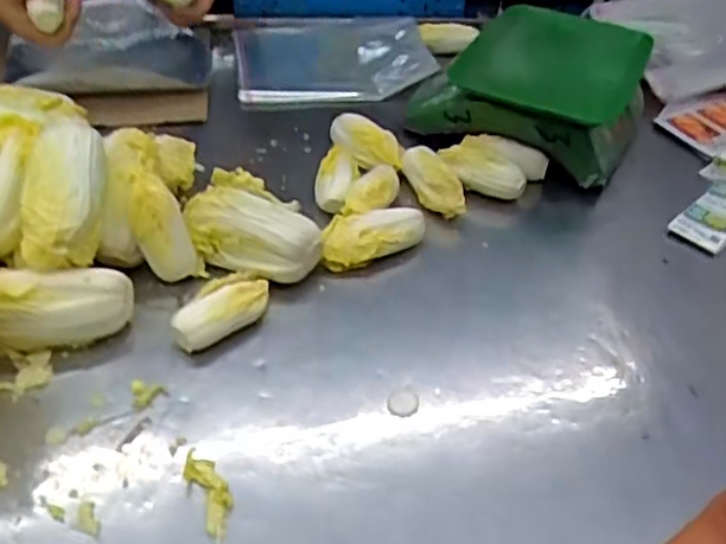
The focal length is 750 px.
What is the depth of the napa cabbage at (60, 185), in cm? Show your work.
Edge pixels: (71, 118), (53, 269)
Real size ≈ 14.9 cm
Size in the image = √((71 − 53)² + (269 − 118)²) = 152 px
Distance = focal length × real size / size in the image = 750 × 14.9 / 152 = 73.5 cm
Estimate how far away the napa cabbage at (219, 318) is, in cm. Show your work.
Edge pixels: (172, 333), (268, 282)
Real size ≈ 10.7 cm
Size in the image = √((268 − 172)² + (333 − 282)²) = 109 px
Distance = focal length × real size / size in the image = 750 × 10.7 / 109 = 73.6 cm
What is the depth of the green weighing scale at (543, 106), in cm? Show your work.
Edge pixels: (414, 93), (620, 162)
Real size ≈ 29.5 cm
Size in the image = √((620 − 414)² + (162 − 93)²) = 217 px
Distance = focal length × real size / size in the image = 750 × 29.5 / 217 = 102.0 cm
